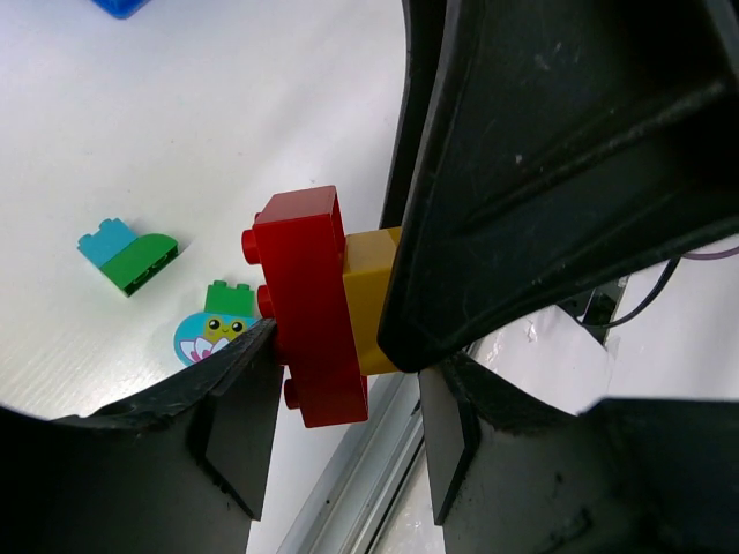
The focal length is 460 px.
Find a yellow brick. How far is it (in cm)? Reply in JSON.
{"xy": [367, 300], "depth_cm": 11.7}
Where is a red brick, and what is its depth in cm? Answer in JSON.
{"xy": [310, 305], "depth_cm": 11.8}
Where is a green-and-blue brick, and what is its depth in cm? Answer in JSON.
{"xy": [128, 257], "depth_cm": 29.4}
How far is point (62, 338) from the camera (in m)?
0.298
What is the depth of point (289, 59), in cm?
40.2
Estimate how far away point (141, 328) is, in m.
0.316
